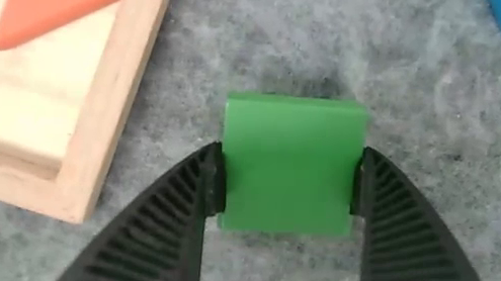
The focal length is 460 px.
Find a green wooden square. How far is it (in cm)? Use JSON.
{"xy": [293, 170], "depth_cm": 12.2}
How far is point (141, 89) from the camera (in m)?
0.139
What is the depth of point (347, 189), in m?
0.123
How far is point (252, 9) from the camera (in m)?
0.141
